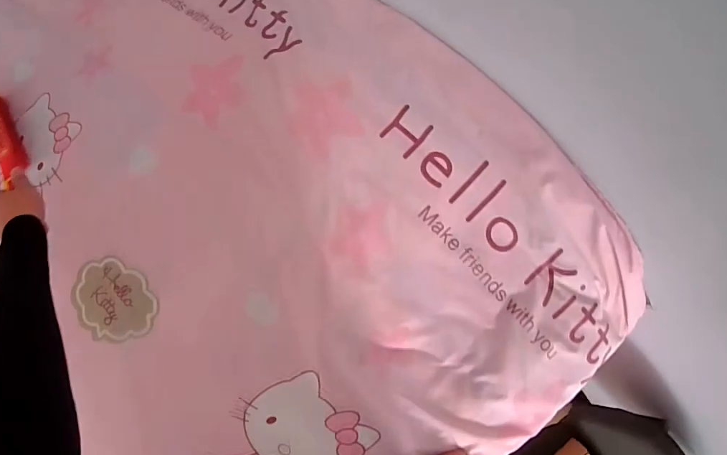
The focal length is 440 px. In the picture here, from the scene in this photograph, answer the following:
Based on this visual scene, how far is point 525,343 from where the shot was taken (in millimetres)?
522

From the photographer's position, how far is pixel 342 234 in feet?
1.812

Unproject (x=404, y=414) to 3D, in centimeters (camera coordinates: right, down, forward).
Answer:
(5.8, 22.8, 51.4)

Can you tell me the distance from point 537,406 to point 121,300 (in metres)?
0.569

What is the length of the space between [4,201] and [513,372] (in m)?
0.673

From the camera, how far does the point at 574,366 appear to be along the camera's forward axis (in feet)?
1.693

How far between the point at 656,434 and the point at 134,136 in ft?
3.201

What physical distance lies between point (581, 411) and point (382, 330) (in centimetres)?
51.5

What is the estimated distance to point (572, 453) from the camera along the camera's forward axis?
71.4cm

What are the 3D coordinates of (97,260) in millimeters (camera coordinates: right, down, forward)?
(-362, 34, 526)

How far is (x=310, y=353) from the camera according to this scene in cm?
52.8

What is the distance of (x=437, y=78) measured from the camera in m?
0.542

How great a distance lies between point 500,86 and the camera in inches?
20.37

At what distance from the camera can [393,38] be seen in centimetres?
55.1

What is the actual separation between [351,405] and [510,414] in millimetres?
212

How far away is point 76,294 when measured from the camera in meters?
0.519

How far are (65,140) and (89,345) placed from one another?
31.6cm

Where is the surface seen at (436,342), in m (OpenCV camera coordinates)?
(0.096, 0.142, 0.543)
